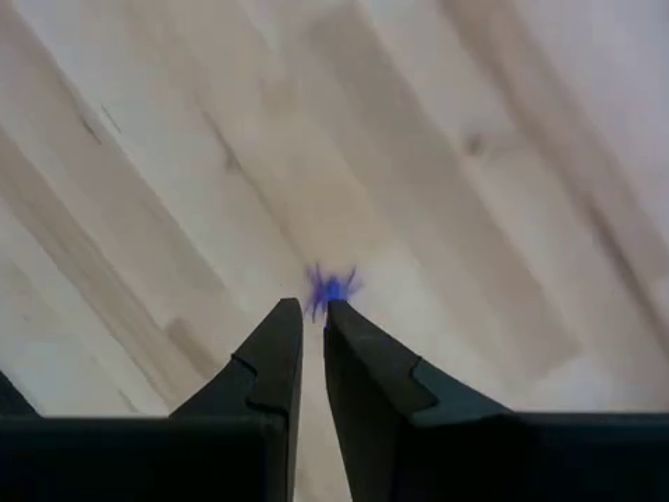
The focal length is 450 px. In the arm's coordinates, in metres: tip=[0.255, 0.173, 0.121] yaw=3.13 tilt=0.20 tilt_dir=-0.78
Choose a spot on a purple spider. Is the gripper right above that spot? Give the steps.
Purple spider: at (333, 287)
Spot straight below the gripper: (334, 231)
Gap right in the image ≈ 0.000 m
Gap up in the image ≈ -0.030 m
Image right, in the arm's axes = (cos(yaw), sin(yaw)) = (cos(3.13), sin(3.13)) = (-1.000, 0.012)
Image up, in the arm's axes = (-sin(yaw), cos(yaw)) = (-0.012, -1.000)
Move = gap right × image right + gap up × image up = 0.000 × (-1.000, 0.012) + (-0.030) × (-0.012, -1.000) = (0.000, 0.030) m
New position = tip + move = (0.255, 0.173) + (0.000, 0.030) = (0.255, 0.203) m
Distance to move = √(0.000² + 0.030²) = 0.030 m
Lined up (within 0.02 m)? 0.030 ≥ 0.02, so no
